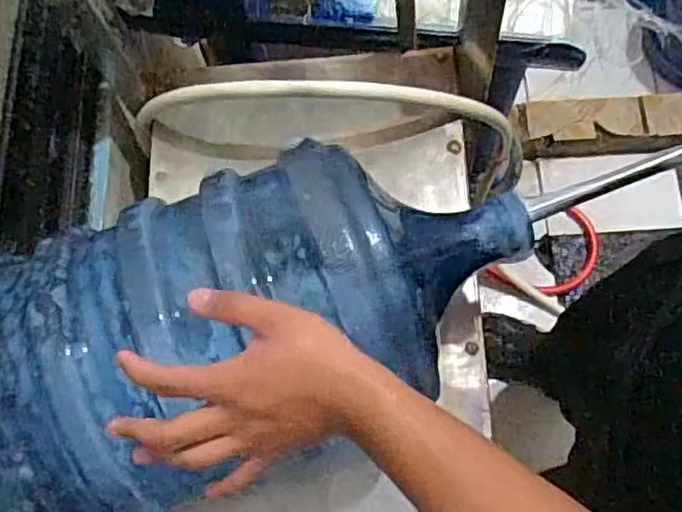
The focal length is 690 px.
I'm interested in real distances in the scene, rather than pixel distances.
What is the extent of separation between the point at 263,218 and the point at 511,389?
0.981 meters

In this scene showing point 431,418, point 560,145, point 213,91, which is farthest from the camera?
point 560,145

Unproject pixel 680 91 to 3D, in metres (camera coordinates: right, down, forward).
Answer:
(0.733, -0.355, 1.482)

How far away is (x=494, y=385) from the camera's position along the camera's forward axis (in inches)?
54.12

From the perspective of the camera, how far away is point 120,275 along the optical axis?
1.638 feet

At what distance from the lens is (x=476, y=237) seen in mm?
576

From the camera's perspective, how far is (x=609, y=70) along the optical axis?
4.840ft

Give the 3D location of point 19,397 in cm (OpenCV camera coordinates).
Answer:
(-22.2, 9.8, 47.3)

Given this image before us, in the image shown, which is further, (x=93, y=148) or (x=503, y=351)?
(x=503, y=351)

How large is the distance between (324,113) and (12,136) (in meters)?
0.358

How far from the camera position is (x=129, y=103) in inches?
34.16

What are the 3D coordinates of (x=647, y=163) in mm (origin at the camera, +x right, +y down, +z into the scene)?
(251, -76, 563)

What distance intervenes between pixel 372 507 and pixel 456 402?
13.1 centimetres

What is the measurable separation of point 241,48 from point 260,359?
586mm

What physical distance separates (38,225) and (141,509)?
16.06 inches

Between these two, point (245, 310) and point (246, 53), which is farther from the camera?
point (246, 53)

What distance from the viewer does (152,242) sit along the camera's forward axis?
20.21 inches

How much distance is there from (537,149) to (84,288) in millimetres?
1190

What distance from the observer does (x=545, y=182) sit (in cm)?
152.2

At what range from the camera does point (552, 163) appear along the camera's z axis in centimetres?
151.9

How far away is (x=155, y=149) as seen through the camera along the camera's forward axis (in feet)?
2.636

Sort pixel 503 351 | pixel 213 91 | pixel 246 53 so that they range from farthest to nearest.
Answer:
1. pixel 503 351
2. pixel 246 53
3. pixel 213 91

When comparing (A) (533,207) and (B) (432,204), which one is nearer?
(A) (533,207)
